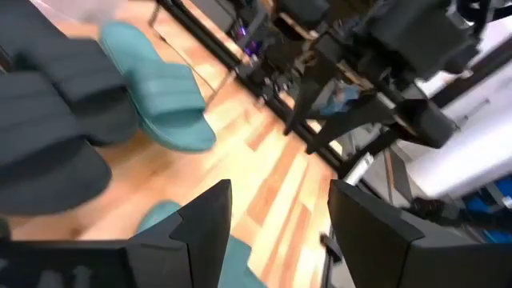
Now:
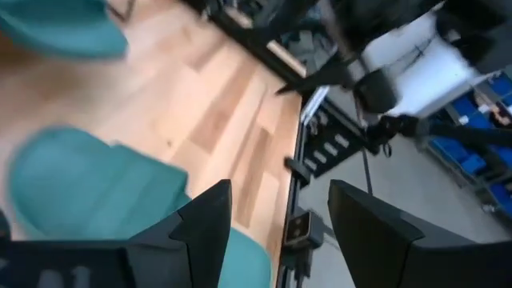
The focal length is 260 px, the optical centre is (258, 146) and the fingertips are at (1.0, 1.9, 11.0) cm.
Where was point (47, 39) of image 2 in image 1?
[168, 137]
